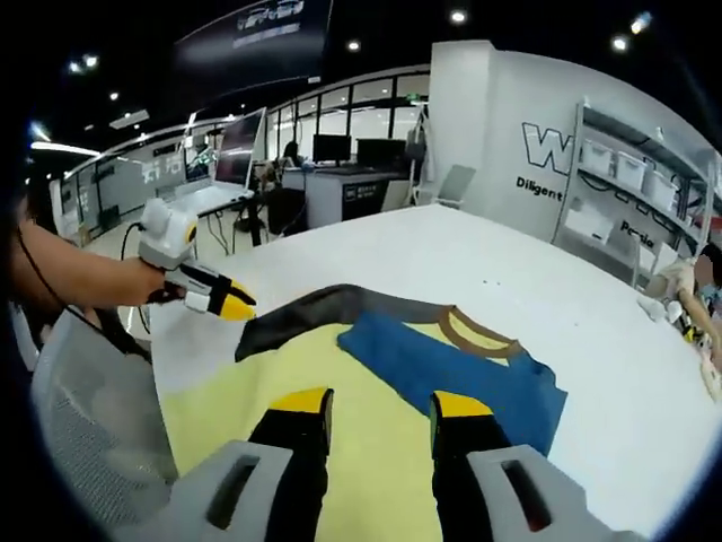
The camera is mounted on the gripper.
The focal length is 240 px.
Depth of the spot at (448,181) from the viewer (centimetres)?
about 216 cm
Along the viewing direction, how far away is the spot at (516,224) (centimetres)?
about 221 cm
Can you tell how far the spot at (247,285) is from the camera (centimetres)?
about 41 cm
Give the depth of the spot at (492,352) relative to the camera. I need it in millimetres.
about 290 mm
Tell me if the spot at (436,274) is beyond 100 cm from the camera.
no
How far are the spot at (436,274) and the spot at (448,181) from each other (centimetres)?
about 205 cm
